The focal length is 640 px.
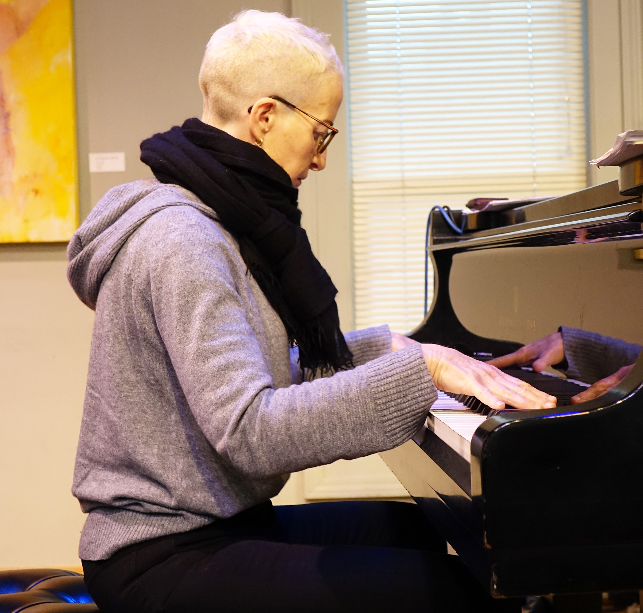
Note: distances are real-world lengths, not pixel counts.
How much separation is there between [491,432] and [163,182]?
0.67 m

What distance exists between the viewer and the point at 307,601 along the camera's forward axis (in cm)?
81

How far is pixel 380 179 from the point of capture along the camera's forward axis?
270 centimetres

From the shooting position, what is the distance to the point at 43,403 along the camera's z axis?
8.77ft

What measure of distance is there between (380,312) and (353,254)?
0.90 ft

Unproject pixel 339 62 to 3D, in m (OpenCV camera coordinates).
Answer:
(0.03, -0.43, 1.13)

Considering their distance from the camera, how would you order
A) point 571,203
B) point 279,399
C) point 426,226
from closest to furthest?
point 279,399
point 571,203
point 426,226

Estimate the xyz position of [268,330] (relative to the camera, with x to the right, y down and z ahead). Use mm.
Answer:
(-85, 39, 1033)

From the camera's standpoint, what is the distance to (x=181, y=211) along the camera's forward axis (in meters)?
0.91

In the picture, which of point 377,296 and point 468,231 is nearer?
point 468,231

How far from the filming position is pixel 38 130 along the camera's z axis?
2.61 meters

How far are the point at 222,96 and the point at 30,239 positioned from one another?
183 cm

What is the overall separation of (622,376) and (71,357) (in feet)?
7.64

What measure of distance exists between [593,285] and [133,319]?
29.0 inches

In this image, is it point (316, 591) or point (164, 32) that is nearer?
point (316, 591)

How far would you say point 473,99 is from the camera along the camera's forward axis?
2.69 meters

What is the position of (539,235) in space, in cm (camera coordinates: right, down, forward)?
(41, -13, 120)

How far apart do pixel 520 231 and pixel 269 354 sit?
1.90ft

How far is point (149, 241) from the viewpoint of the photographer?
87 cm

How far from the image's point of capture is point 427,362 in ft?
3.02

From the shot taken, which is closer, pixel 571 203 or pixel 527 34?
pixel 571 203

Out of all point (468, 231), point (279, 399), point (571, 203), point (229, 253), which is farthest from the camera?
point (468, 231)

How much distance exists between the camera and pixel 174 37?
8.63 feet
